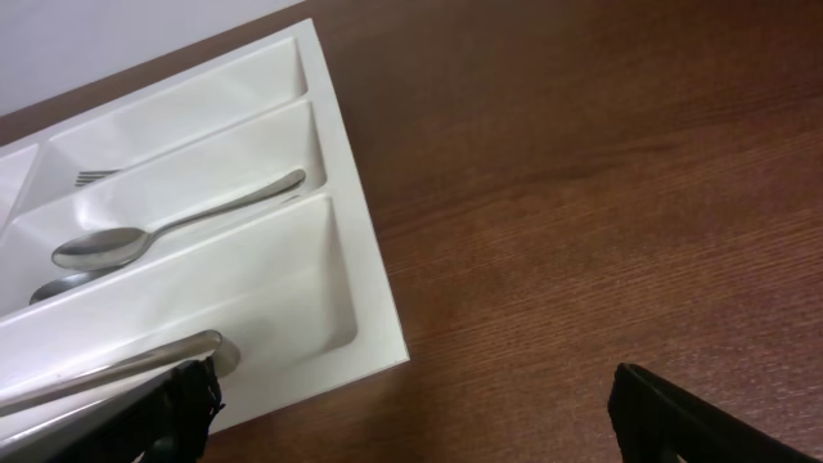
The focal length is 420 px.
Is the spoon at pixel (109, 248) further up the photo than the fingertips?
Yes
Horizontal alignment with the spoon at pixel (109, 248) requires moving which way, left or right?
Left
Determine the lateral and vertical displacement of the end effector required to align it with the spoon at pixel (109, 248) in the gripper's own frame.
Left by 0.223 meters; down by 0.069 meters
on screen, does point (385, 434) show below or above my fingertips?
Below
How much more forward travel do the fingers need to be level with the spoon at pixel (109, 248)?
0.200 meters
